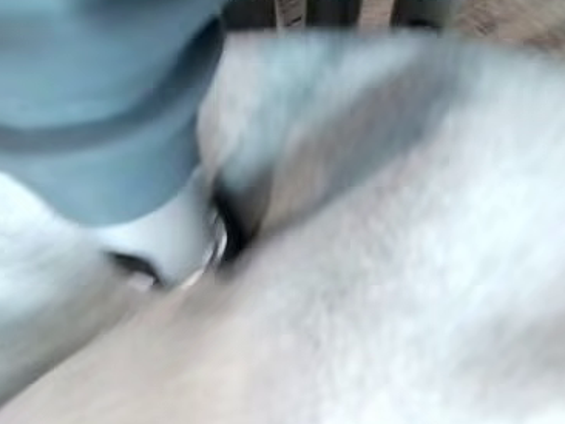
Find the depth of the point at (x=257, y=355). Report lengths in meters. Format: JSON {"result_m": 0.091}
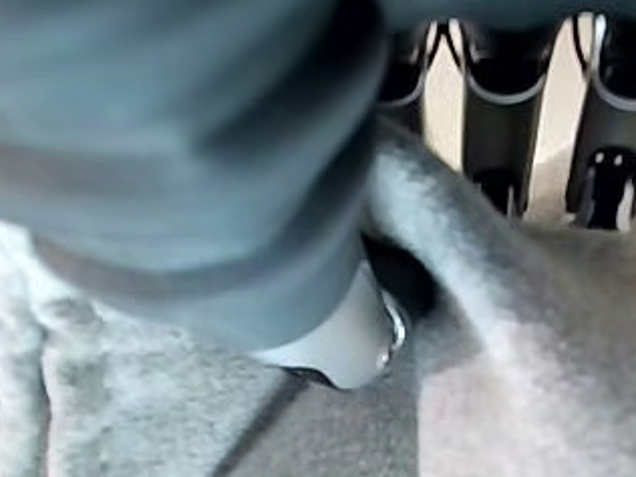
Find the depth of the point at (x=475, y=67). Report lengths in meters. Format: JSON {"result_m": 0.125}
